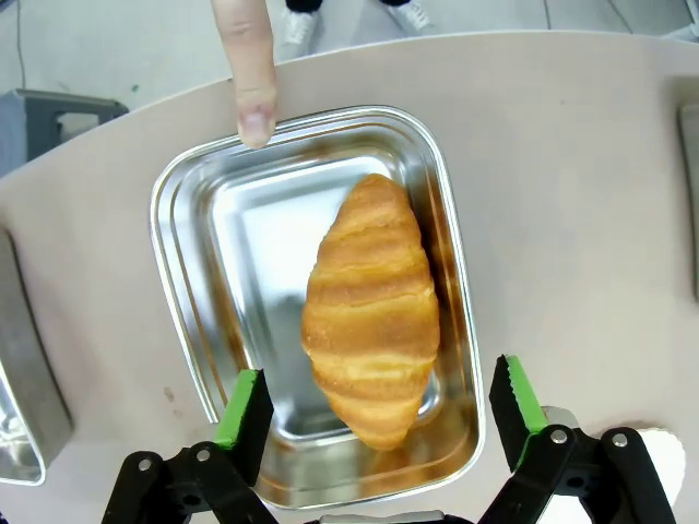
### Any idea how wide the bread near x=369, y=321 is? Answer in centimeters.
About 6.4 centimeters

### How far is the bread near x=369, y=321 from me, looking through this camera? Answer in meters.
About 0.177 meters

